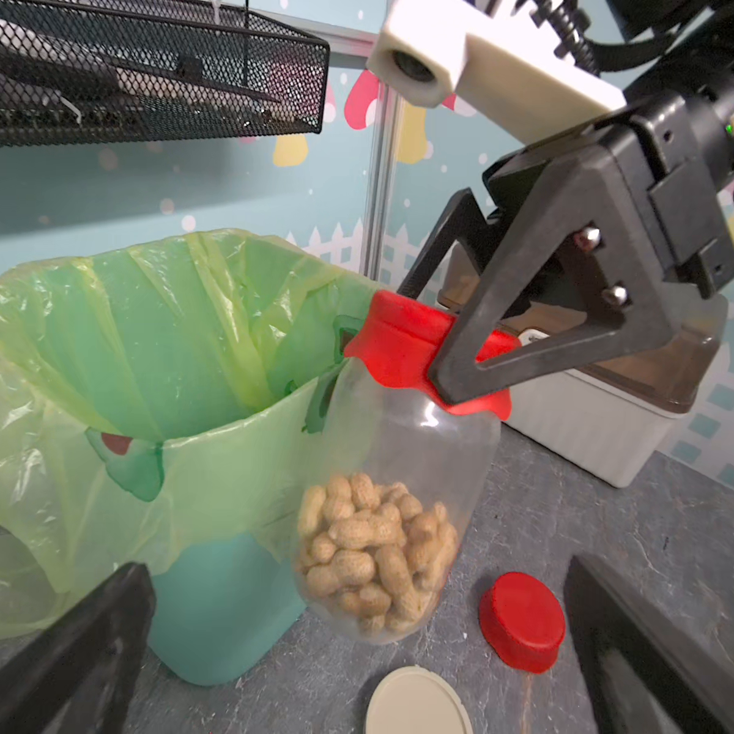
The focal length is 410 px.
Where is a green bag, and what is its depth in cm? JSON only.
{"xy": [126, 444], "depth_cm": 15.3}
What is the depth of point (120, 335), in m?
0.298
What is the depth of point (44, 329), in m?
0.250
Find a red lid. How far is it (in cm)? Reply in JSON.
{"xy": [522, 618], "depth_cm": 35.2}
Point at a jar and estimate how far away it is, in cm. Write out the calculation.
Position in the image: (383, 518)
Edges: (338, 632), (451, 315)
Apparent span = √((451 − 338)² + (632 − 315)²) = 337 px
True span ≈ 13.0 cm
Depth = focal length × true span / apparent span = 410 × 13.0 / 337 = 15.8 cm
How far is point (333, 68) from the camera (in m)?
0.665
